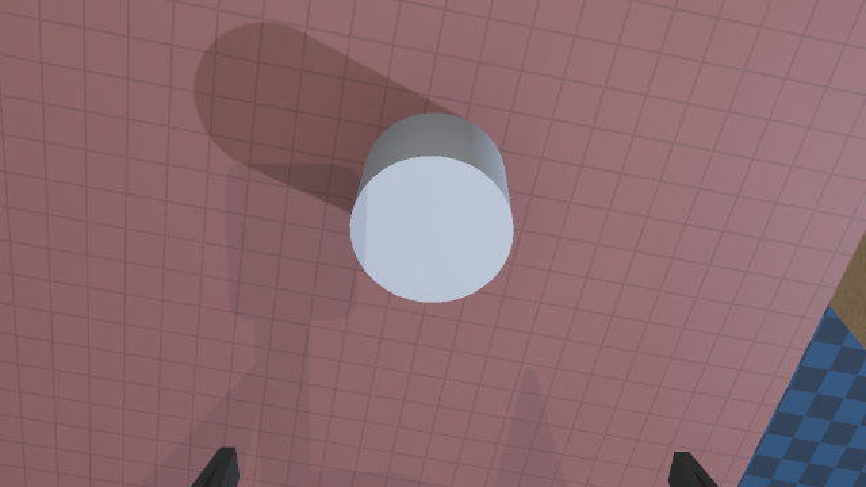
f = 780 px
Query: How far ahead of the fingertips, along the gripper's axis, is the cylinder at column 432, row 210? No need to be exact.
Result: 10 centimetres
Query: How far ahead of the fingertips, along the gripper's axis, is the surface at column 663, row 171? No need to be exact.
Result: 14 centimetres
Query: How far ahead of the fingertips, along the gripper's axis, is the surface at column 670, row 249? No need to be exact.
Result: 14 centimetres
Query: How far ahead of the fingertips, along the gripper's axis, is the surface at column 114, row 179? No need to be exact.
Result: 14 centimetres
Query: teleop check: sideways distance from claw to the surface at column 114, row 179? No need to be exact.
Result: Left by 12 centimetres
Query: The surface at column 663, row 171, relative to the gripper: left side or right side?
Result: Right
